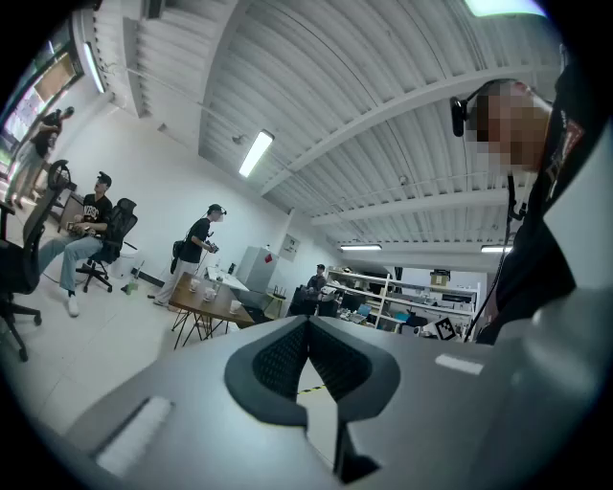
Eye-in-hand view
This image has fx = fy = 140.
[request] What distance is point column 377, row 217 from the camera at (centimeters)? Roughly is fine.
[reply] The depth is 286 cm.
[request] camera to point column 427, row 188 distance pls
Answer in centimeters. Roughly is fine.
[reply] It's roughly 168 cm from the lens.
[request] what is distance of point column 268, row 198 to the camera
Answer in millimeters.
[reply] 3457 mm, roughly.
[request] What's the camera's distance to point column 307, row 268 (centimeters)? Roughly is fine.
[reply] Around 395 cm.
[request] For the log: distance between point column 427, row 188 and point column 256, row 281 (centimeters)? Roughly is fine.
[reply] It comes to 330 cm.
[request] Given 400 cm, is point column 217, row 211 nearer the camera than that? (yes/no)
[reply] Yes
